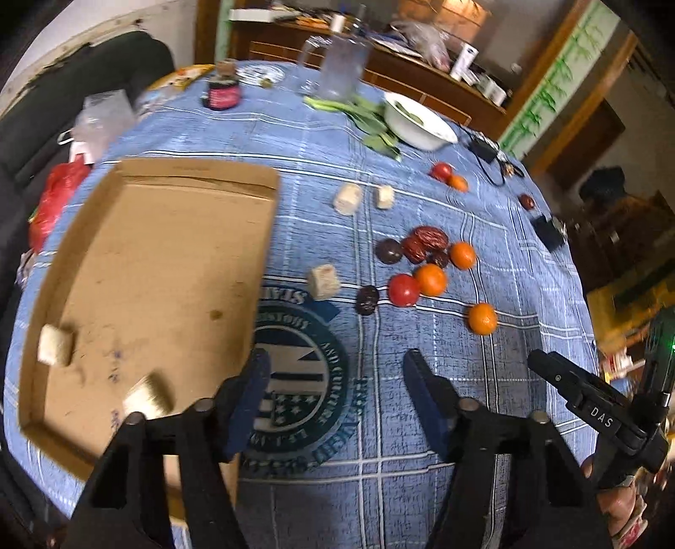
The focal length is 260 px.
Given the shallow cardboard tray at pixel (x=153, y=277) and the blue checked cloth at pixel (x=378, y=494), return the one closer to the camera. The blue checked cloth is closest.
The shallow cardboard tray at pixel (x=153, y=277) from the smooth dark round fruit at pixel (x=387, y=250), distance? Estimated: 0.223m.
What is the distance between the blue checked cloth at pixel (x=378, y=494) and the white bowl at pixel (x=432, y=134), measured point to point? I get 0.454m.
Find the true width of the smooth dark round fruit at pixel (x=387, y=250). Probably around 0.027m.
